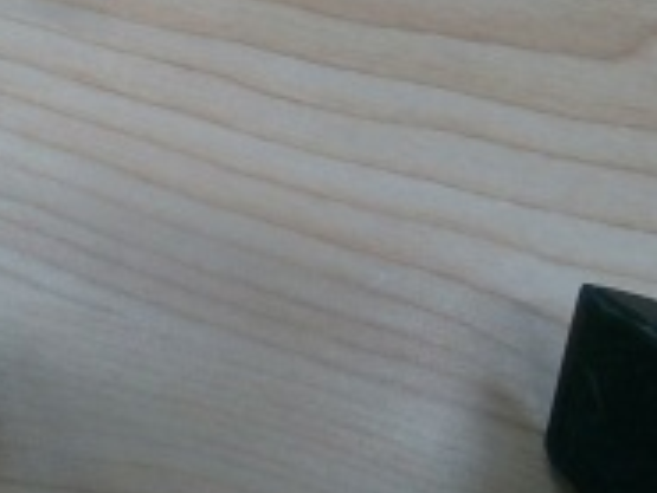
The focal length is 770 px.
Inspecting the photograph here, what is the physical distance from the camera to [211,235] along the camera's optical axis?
0.116 metres

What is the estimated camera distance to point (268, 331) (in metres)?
0.110

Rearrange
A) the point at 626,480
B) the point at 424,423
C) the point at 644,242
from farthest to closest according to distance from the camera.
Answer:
the point at 644,242 → the point at 424,423 → the point at 626,480

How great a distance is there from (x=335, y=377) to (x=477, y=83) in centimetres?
6.0

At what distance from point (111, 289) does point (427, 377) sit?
0.046 metres

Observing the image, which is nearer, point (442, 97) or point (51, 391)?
point (51, 391)

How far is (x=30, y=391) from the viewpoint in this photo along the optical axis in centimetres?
9.9

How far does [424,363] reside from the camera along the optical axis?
4.42 inches

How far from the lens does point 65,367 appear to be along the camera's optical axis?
0.335 ft

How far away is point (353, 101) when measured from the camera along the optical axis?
13.4cm

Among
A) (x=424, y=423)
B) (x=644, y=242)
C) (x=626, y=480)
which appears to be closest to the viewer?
(x=626, y=480)

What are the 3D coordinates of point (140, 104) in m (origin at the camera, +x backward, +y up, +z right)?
(-0.126, 0.024, -0.031)

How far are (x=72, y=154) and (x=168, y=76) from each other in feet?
0.073

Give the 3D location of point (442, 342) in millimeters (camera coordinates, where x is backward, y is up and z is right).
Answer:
(-114, -14, 15)

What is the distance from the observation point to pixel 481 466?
0.107 metres

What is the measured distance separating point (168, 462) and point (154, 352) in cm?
1.6

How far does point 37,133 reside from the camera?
0.120 m

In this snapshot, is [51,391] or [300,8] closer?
[51,391]

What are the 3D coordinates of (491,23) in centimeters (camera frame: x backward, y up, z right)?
(-14.8, 3.9, 2.8)

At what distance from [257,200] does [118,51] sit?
38mm

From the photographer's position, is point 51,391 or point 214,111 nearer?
point 51,391

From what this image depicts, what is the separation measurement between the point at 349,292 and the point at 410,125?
0.109 feet

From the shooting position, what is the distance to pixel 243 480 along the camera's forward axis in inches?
3.93
